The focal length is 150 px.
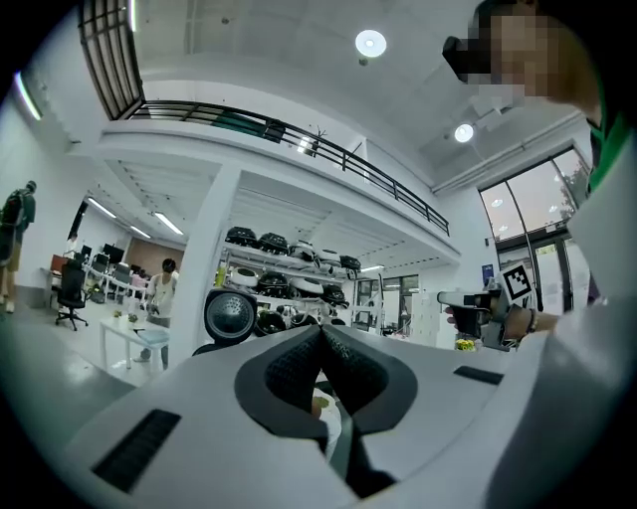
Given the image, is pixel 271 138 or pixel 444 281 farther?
pixel 444 281

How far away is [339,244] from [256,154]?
2.893m

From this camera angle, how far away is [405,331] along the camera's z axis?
4.365 m

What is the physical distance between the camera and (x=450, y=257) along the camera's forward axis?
10.470 feet

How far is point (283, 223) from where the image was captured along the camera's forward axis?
10.275 ft

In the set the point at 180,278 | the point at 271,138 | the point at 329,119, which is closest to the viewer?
the point at 180,278

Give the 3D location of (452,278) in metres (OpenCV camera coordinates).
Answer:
(3.926, 0.706, 3.510)

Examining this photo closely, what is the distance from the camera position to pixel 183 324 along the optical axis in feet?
2.975

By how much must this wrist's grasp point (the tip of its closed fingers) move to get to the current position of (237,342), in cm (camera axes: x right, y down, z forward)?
(-42.5, 40.5, 55.7)

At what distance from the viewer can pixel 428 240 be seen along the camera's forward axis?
268.4 centimetres

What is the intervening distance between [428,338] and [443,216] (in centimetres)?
390.2

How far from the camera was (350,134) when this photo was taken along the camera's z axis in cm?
336.9

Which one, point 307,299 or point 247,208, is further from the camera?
point 247,208

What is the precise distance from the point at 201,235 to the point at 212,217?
0.623 ft

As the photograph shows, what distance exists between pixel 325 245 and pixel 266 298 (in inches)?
112.28

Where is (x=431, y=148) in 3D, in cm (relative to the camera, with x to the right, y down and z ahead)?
(356.3, -333.2, 346.9)

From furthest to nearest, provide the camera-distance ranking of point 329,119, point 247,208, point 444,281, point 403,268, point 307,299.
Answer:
1. point 403,268
2. point 444,281
3. point 329,119
4. point 247,208
5. point 307,299

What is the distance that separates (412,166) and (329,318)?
463.5cm

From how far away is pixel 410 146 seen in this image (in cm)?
360.5

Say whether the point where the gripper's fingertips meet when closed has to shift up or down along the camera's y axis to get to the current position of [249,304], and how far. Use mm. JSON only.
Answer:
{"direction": "down", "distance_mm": 207}

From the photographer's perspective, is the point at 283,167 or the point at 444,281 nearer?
the point at 283,167

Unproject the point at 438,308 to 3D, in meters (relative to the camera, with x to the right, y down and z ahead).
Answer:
(3.372, 1.512, 3.420)

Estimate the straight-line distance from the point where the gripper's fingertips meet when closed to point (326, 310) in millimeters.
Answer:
1523

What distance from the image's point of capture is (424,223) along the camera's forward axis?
8.344 feet

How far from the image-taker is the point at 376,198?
80.44 inches

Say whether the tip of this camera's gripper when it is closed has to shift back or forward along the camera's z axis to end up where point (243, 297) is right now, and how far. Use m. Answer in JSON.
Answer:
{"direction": "forward", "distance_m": 0.603}

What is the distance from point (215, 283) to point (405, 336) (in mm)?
5367
